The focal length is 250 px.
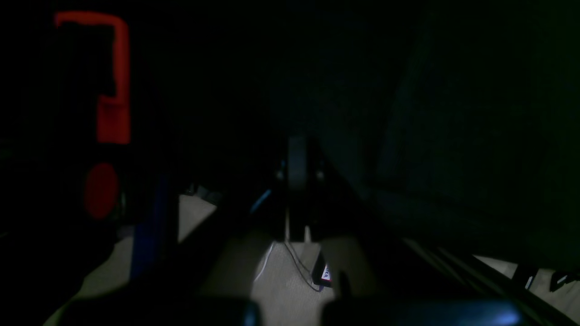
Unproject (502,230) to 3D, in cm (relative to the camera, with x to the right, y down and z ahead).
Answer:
(13.6, 4.3, 16.0)

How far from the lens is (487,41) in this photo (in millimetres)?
136

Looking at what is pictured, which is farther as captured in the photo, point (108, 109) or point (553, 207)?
point (553, 207)

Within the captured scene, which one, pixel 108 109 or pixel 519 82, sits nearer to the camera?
pixel 108 109

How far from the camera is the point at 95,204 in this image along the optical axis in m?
0.092

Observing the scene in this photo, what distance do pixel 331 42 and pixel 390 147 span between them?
6.6 centimetres

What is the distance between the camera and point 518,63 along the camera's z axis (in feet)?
0.462

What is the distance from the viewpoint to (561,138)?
0.502ft

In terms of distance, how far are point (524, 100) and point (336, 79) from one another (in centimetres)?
11.7

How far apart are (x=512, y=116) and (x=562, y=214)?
0.083 metres

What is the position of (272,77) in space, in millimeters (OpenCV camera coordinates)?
(-12, -45, 126)

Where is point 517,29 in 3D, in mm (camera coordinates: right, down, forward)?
(126, -77, 137)

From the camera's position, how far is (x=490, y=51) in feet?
0.451

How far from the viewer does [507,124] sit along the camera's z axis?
147 millimetres

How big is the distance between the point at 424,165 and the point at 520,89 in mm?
73

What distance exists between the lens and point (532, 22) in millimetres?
138

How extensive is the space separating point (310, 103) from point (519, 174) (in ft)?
0.462

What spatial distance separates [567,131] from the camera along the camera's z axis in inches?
6.02

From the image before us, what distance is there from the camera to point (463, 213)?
0.154 m

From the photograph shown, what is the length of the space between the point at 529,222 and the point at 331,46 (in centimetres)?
17.3
